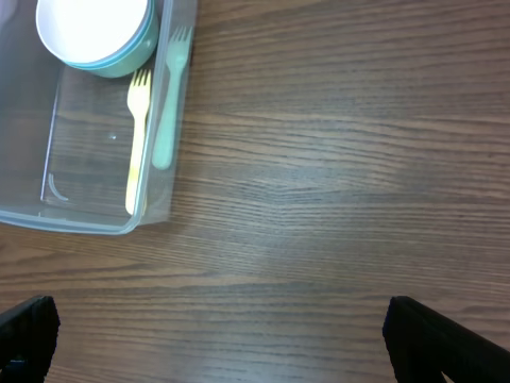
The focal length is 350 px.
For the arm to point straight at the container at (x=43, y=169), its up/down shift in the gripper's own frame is 7 cm down.
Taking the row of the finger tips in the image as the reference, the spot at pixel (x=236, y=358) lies below it.
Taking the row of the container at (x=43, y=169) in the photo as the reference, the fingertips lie below it.
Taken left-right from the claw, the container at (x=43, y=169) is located 20 cm to the left.
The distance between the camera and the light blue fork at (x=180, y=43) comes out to 34 cm.
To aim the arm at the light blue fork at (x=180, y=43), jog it 4 cm to the left and 6 cm up.
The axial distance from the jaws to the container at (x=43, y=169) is 30 cm.
